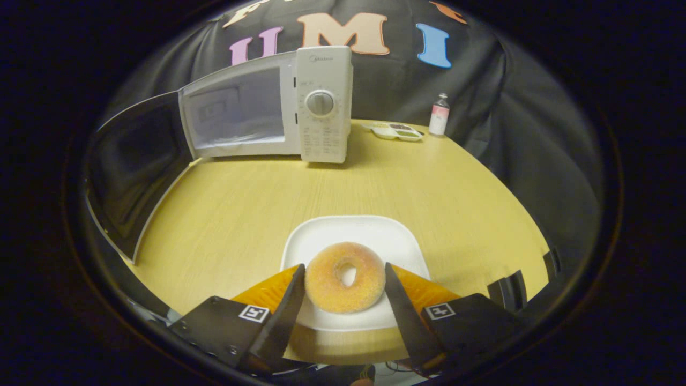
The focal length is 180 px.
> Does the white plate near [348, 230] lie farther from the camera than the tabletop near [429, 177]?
no
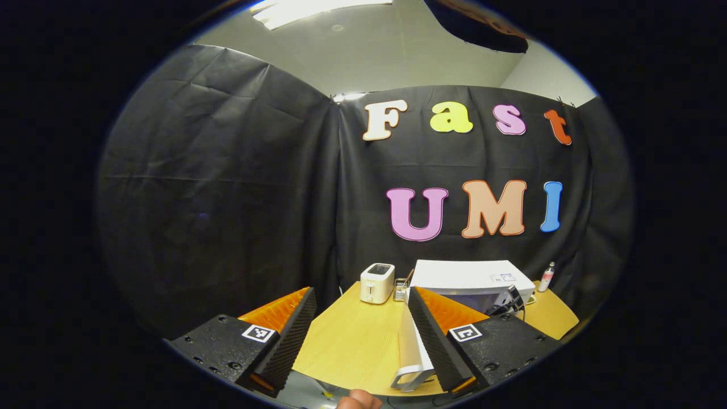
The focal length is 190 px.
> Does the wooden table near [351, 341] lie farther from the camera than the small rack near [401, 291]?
no
